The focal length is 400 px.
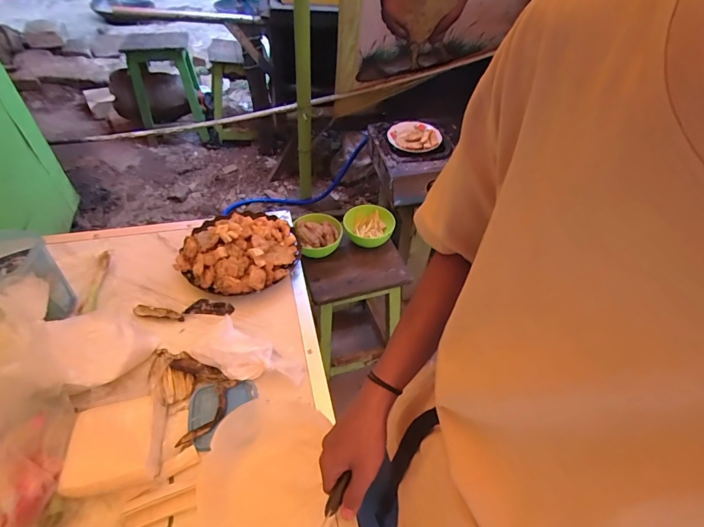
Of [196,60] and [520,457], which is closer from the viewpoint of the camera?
[520,457]

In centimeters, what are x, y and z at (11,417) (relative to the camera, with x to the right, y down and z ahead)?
(-38.8, 17.6, 46.0)

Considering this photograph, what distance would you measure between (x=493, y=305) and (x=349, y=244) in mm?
915

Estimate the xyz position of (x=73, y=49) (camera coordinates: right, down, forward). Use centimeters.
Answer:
(-150.8, -116.0, 218.2)

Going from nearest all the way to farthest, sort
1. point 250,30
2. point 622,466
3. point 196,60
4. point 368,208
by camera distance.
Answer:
point 622,466 < point 368,208 < point 250,30 < point 196,60

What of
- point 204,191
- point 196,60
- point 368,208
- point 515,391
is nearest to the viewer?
point 515,391

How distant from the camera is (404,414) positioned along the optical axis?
475 millimetres

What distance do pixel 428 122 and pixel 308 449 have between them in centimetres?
113.0

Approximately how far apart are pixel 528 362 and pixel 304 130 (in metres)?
1.494

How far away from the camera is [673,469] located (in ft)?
0.630

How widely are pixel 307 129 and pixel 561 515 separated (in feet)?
5.062

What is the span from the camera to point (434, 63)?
61.05 inches

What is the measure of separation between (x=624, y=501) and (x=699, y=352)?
0.102 metres

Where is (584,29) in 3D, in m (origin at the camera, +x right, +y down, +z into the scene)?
(0.117, -0.119, 0.204)

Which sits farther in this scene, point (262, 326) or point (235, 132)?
point (235, 132)

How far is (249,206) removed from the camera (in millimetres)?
1910

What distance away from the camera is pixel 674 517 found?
7.82 inches

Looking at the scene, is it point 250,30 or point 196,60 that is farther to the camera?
point 196,60

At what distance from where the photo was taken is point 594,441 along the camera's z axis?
0.232 metres

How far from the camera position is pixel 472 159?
0.319m

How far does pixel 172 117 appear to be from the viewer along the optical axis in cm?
200.9

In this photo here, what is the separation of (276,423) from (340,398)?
67.0 cm

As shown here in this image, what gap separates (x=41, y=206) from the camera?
4.943ft
